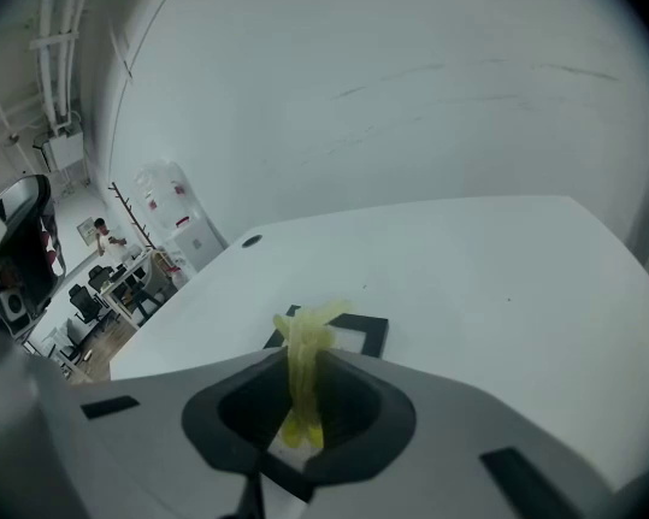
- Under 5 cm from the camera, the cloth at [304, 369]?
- no
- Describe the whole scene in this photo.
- A gripper with dark jaws holds a limp yellow item above a white table, with a black-edged square lying on the table behind it. A plain white wall with some scuff marks rises beyond the table. On the left, the room opens up to show office chairs, desks, a coat stand and a person in the background.
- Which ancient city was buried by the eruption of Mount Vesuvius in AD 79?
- Pompeii
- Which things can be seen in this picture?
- Gripper, yellow cloth-like item, white table, black-edged square, wall, office chairs, desks, coat stand, person
